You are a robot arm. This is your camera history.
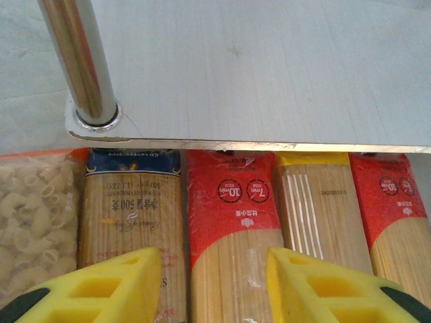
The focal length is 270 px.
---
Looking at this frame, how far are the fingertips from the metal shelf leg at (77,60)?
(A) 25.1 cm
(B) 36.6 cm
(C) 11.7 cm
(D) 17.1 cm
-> C
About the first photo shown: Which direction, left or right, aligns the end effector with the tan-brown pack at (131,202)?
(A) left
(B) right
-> A
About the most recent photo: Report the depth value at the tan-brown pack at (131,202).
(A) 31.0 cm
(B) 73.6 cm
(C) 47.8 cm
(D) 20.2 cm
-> D
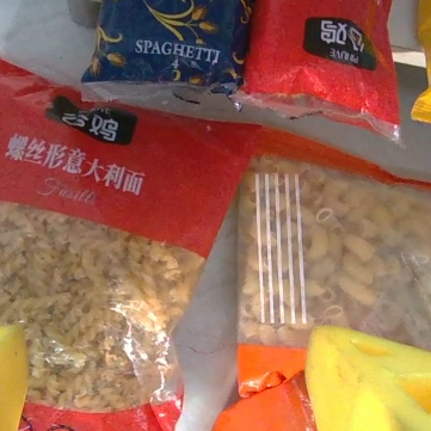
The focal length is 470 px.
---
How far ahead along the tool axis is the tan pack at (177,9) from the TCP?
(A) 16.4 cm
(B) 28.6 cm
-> A
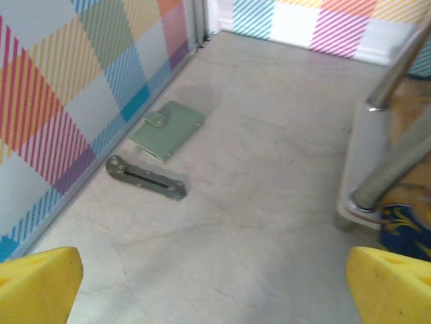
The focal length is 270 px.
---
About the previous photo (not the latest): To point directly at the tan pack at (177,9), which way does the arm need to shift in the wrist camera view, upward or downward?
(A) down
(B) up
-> B
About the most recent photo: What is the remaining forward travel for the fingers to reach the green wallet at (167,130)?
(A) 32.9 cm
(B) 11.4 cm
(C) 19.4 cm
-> A
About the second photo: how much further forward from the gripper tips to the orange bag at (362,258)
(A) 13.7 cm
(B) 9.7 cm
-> A
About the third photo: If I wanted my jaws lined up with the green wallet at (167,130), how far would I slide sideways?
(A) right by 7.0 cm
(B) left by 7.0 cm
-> B
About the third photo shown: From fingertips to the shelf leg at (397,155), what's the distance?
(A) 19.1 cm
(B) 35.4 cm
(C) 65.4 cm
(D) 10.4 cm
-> A
